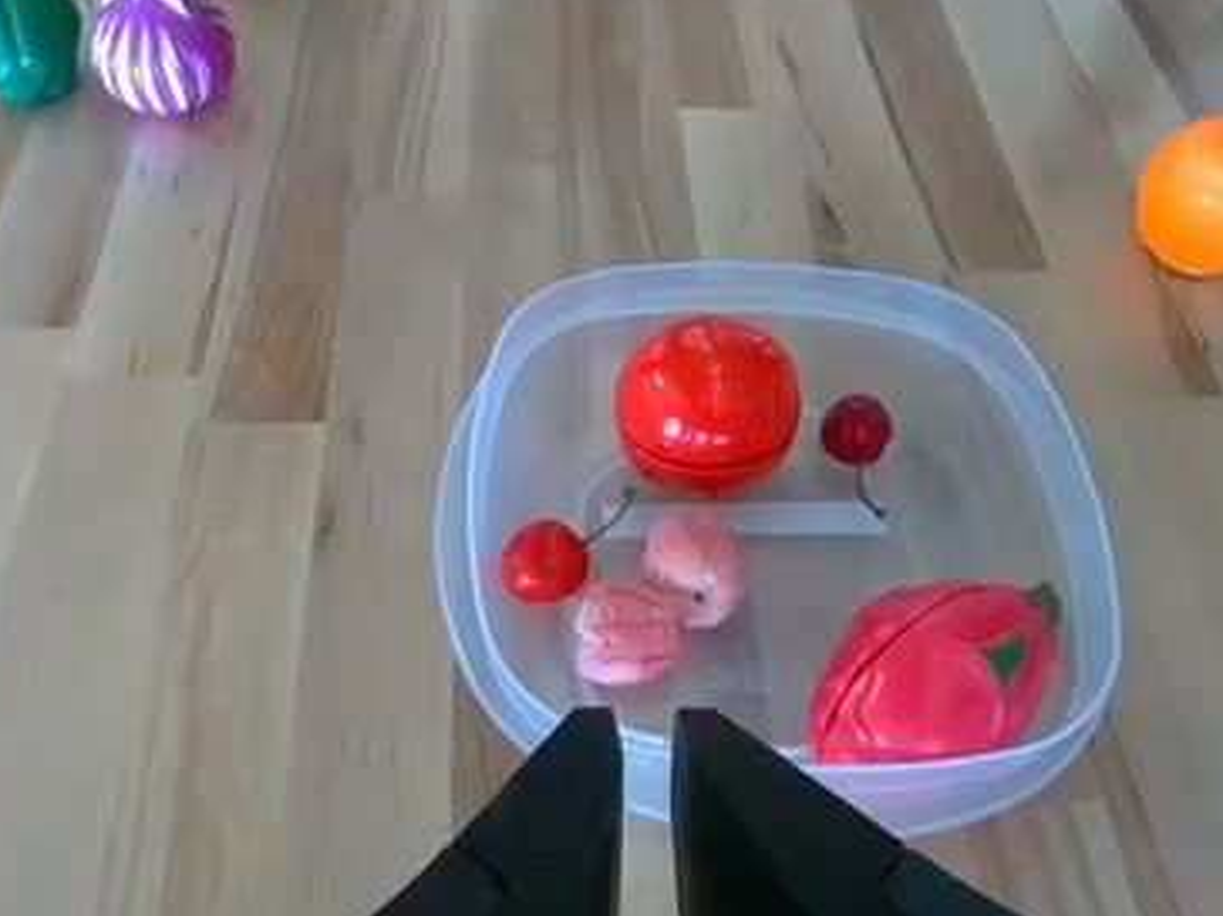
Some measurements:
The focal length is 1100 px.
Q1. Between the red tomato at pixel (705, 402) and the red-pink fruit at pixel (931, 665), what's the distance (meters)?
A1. 0.094 m.

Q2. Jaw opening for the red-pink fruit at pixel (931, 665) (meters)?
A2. 0.055 m.

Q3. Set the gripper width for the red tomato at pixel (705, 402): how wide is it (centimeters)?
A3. 5.3 cm.

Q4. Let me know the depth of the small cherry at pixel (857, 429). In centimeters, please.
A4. 33.8 cm.

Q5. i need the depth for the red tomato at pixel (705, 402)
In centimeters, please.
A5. 30.4 cm.

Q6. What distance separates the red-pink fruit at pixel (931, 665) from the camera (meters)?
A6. 0.267 m.

